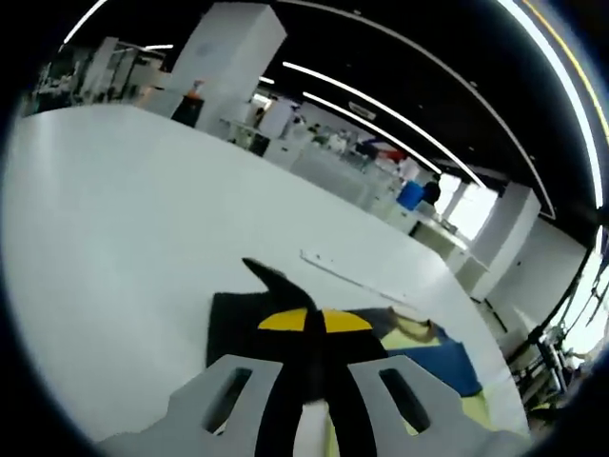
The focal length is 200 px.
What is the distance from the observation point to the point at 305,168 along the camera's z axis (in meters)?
0.984

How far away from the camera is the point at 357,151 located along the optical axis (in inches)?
232.60

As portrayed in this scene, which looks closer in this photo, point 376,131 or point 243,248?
point 243,248

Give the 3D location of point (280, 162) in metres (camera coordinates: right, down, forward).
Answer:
(-0.377, -0.700, 2.231)

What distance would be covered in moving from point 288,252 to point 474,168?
615.9cm

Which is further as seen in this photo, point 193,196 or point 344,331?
point 193,196

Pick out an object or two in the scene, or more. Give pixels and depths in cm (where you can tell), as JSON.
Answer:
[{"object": "dark sleeve", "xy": [272, 286]}, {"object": "white strip", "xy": [343, 272], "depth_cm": 39.1}]

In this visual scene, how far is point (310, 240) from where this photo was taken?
0.450 m

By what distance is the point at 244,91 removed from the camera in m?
2.466

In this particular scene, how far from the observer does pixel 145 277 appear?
167mm

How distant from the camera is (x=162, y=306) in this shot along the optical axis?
0.156 metres

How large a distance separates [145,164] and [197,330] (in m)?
0.446

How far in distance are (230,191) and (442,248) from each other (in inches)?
118.21

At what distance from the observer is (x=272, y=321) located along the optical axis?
0.093 meters

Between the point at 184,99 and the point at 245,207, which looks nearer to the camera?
the point at 245,207

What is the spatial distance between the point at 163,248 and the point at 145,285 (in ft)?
0.226

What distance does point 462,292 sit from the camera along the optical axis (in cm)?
64.2

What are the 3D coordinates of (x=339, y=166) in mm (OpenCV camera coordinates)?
(133, -290, 993)
